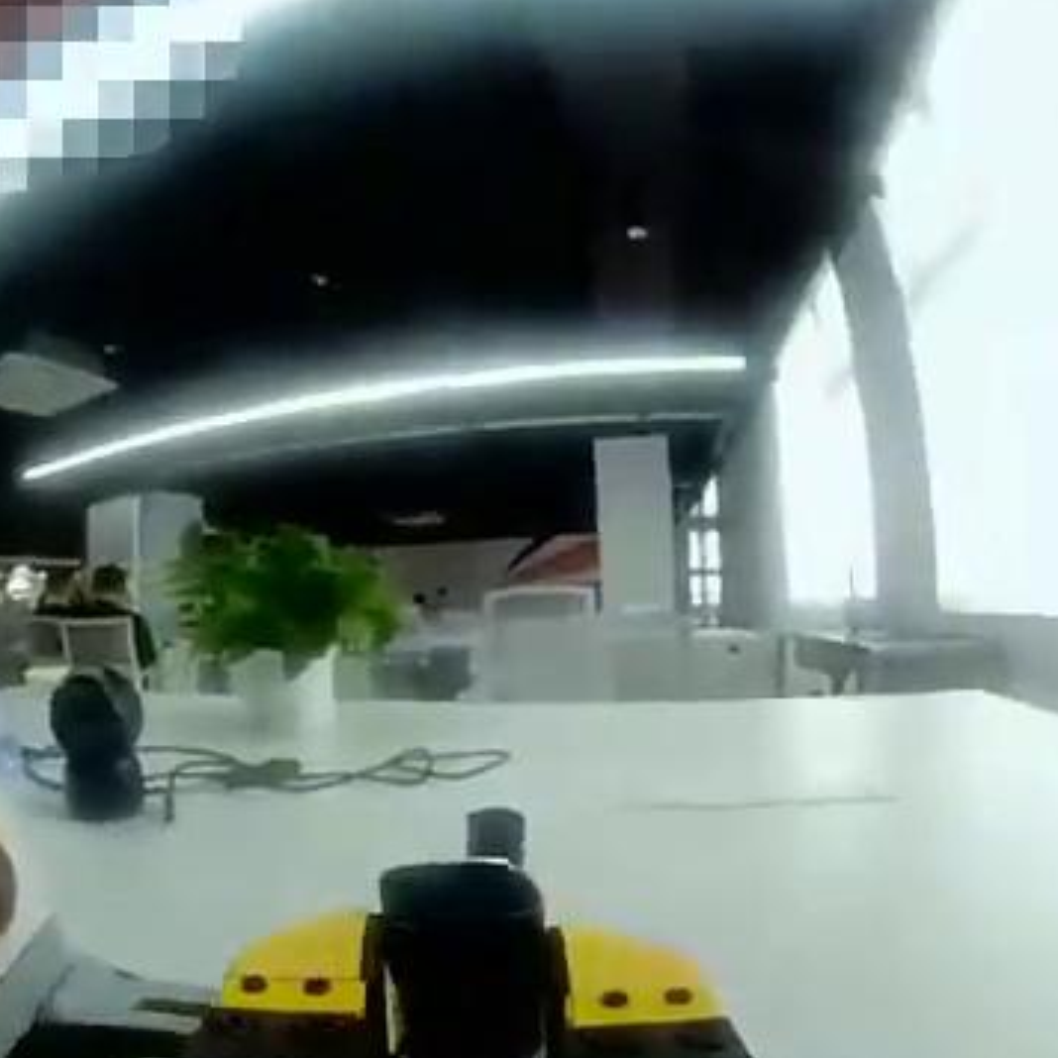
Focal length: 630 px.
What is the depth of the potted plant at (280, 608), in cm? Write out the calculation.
True span ~ 25.1 cm
Edges: (219, 661), (351, 550)
Span in the image = sqrt((351 - 219)**2 + (661 - 550)**2) = 172 px
Distance from the camera = focal length * true span / span in the image = 630 * 25.1 / 172 = 91.9 cm
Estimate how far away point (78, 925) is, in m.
0.286
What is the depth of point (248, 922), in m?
0.326
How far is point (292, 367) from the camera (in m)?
3.647
